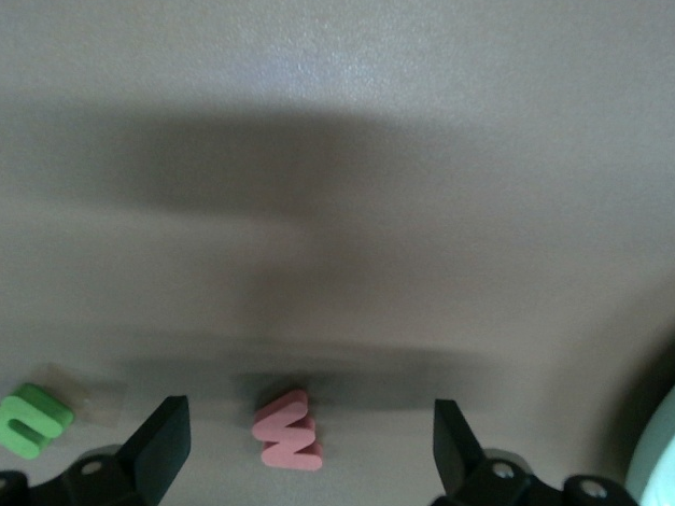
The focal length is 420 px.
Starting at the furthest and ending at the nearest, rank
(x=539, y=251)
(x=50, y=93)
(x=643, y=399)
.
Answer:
1. (x=643, y=399)
2. (x=539, y=251)
3. (x=50, y=93)

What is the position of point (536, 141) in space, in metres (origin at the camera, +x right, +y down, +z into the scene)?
(0.068, -0.038, 0.141)

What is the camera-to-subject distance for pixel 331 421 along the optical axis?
0.569 ft

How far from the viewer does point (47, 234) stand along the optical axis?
0.143m

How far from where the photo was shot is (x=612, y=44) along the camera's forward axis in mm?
133

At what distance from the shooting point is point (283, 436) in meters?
0.168

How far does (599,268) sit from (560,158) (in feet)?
0.154

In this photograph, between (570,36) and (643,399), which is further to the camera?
(643,399)

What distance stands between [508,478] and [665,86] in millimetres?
135

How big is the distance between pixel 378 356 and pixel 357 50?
110mm

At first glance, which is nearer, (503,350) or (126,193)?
(126,193)

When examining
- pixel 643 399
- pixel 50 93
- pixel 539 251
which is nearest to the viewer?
pixel 50 93

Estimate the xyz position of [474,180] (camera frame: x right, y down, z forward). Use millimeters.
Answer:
(48, -25, 144)

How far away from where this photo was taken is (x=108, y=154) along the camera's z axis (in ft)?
0.446

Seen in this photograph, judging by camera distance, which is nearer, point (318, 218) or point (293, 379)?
point (318, 218)

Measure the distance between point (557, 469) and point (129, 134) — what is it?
0.222m

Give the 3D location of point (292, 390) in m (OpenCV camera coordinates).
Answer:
(-0.018, 0.055, 0.167)

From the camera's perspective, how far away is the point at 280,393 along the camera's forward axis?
16.8 centimetres

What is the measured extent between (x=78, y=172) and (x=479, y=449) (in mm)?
151

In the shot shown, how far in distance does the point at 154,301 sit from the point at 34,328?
4.6cm

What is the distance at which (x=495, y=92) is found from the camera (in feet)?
0.445

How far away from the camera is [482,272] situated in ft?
0.509

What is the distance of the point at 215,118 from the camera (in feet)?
0.440
